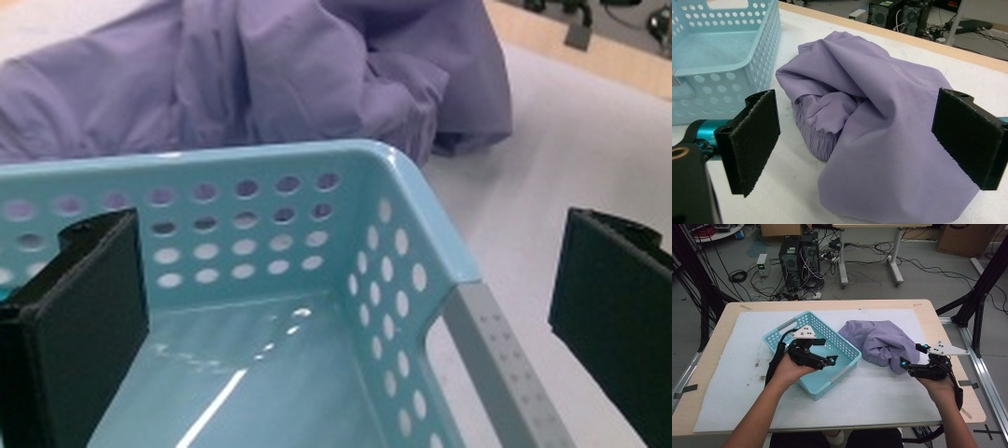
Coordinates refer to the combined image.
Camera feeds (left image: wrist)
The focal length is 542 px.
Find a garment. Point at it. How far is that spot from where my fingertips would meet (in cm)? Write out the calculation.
Where the fingertips would meet: pixel (349, 243), depth ≈ 11.2 cm
Garment: pixel (272, 53), depth ≈ 23.0 cm
Forward = object depth - fingertip depth = 23.0 - 11.2 = 11.8 cm
Right of the fingertips ≈ -2.2 cm
Down from the fingertips ≈ -7.9 cm
Total distance = √(forward² + right² + down²) = √(11.8² + (-2.2)² + (-7.9)²) = 14.4 cm
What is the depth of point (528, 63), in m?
0.420
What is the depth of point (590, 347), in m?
0.094
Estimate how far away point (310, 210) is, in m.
0.209
